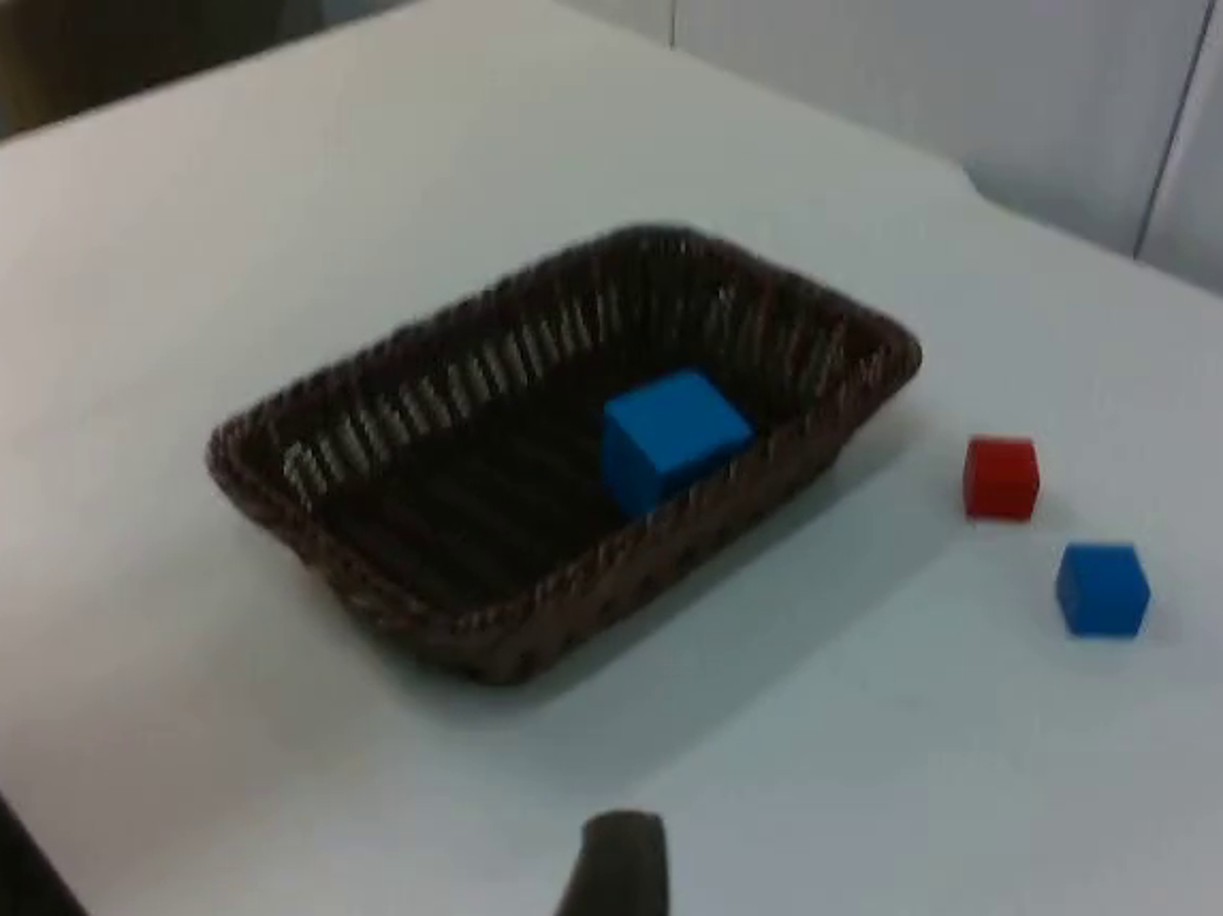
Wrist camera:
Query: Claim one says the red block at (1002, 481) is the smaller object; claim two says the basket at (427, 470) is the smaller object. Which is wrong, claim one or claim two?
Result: Claim two.
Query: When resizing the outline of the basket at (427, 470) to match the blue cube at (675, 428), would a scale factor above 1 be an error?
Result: Yes.
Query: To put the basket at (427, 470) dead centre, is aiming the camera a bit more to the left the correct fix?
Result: Yes.
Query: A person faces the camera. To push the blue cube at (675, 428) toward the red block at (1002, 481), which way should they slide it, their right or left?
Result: Left.
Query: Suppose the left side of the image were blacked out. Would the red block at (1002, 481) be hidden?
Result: No.
